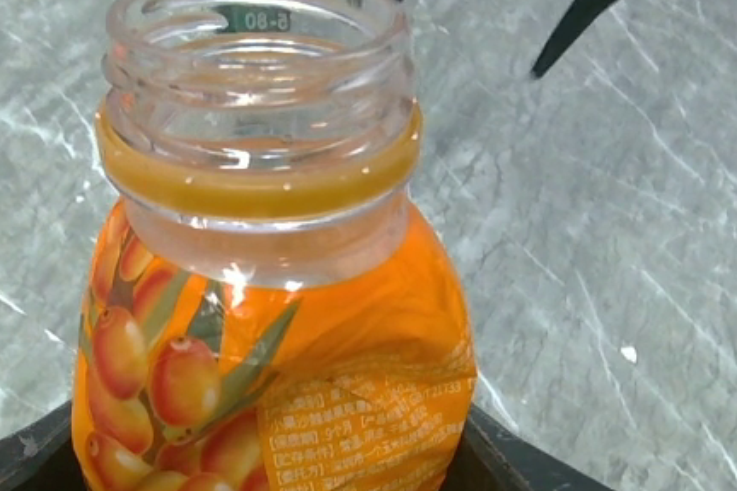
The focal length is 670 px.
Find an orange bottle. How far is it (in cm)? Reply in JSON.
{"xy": [273, 372], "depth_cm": 8.0}
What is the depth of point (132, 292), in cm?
8.0
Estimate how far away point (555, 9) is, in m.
0.496
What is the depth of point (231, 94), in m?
0.068
